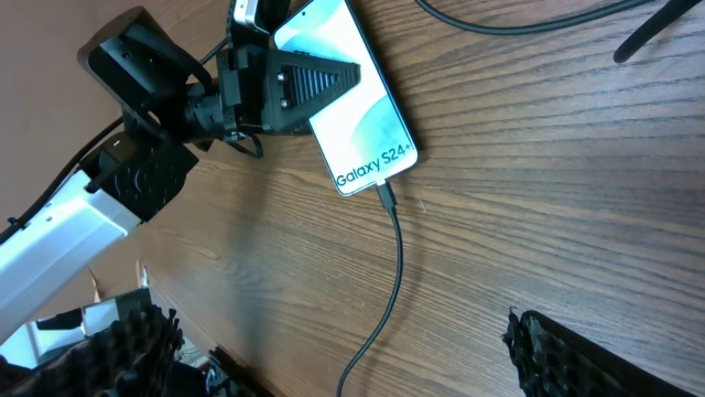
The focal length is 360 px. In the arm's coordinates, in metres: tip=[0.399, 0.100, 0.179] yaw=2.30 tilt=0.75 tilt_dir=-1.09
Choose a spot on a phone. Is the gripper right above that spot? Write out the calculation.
Phone: at (360, 130)
Going straight down, the gripper lands at: (546, 197)
Error right in the picture ≈ -0.132 m
Error up in the picture ≈ 0.037 m
Picture right, in the arm's axes = (cos(yaw), sin(yaw)) = (cos(2.30), sin(2.30)) = (-0.666, 0.746)
Picture up, in the arm's axes = (-sin(yaw), cos(yaw)) = (-0.746, -0.666)
Move = error right × picture right + error up × picture up = -0.132 × (-0.666, 0.746) + 0.037 × (-0.746, -0.666) = (0.060, -0.123) m
Goal = tip + move = (0.399, 0.100) + (0.060, -0.123) = (0.459, -0.023) m
Length of the move = √(0.060² + (-0.123)²) = 0.137 m
Lined up (within 0.02 m)? 0.137 ≥ 0.02, so no
